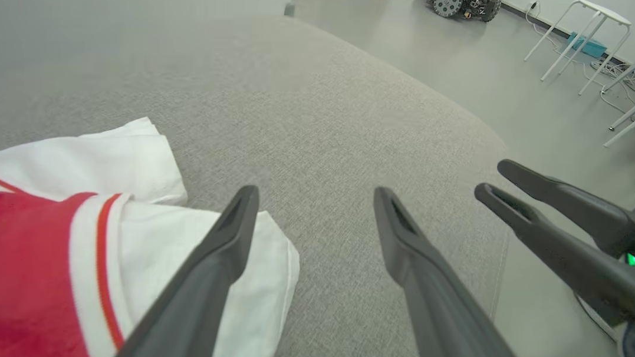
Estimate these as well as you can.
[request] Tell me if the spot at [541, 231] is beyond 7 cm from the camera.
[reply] Yes.
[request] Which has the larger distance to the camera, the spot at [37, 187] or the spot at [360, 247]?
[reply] The spot at [360, 247].
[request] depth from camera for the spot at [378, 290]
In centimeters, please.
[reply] 20.2 cm.
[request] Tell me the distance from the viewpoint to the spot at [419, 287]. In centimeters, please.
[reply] 7.0 cm.
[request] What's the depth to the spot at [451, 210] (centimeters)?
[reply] 28.1 cm.
